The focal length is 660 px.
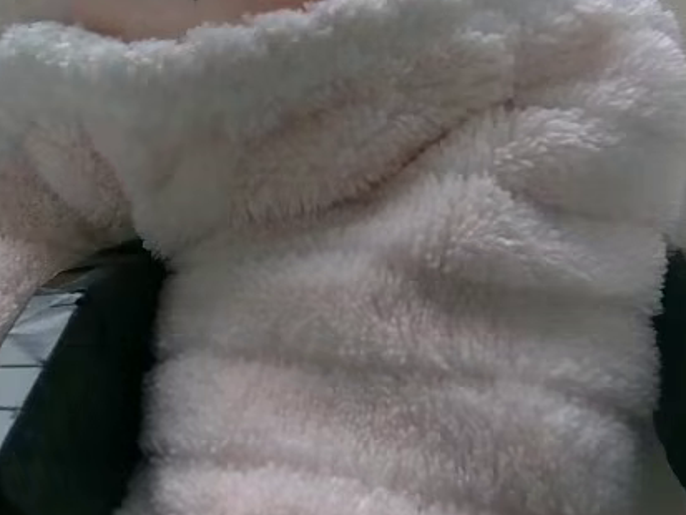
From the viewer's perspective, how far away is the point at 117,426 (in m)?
0.076

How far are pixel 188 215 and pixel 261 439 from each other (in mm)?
28

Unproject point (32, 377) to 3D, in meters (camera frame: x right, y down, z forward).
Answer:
(-0.030, 0.012, 0.064)

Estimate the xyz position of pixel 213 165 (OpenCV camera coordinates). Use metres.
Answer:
(-0.015, -0.011, 0.076)

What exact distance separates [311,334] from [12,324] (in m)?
0.034

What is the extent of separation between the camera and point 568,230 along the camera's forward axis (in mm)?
71

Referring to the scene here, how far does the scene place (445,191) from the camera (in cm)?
7.0

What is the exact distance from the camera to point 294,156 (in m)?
0.073

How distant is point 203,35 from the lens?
0.226 ft

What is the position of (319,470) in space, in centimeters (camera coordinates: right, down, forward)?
(-0.2, 2.1, 6.5)

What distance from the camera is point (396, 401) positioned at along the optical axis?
0.068 m

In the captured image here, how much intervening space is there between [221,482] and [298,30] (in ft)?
0.154

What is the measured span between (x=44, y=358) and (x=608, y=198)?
6.1cm

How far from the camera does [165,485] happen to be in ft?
0.234

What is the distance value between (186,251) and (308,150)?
0.022 m

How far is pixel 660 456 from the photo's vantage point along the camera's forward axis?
3.33 inches

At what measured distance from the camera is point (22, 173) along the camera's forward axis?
8.1 cm

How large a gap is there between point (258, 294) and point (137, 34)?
3.4 cm
